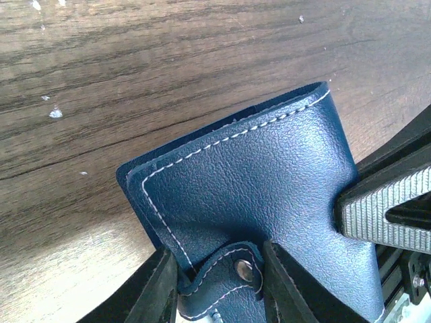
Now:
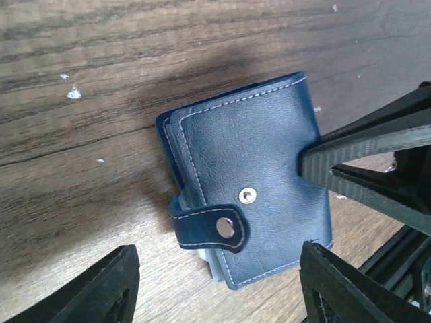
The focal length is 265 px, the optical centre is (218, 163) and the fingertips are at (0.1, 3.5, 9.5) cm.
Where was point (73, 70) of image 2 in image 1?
[53, 92]
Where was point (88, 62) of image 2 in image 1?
[68, 84]
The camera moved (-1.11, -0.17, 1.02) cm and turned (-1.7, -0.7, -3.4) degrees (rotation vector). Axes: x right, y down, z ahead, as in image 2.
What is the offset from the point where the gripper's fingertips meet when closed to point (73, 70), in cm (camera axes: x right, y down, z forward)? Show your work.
In image 1: (53, 92)
Lens distortion: small
Without the rotation = (53, 92) rotated by (1.7, 0.7, 3.4) degrees = (61, 74)
Disparity in x = 61 − 73 = -12 px
Pixels from centre = 61 − 218 = -157 px
Depth = (focal length × move right − pixels from centre × move ahead) / disparity = (265 × (-1.11) − (-157) × 1.02) / (-12) = (-294.15 − (-160.14)) / (-12) = -134.01 / (-12) = 11.2 cm
Right of the camera = (x − centre x) × depth / focal length = (73 − 218) × 11.2 / 265 = -6.1 cm
Down from the camera = (y − centre y) × depth / focal length = (70 − 163) × 11.2 / 265 = -3.9 cm
Offset = (right, down, depth) − fingertips = (-6.1, -3.9, 11.2) − (0.1, 3.5, 9.5) = (-6.2, -7.4, 1.7) cm
Between the fingers? no
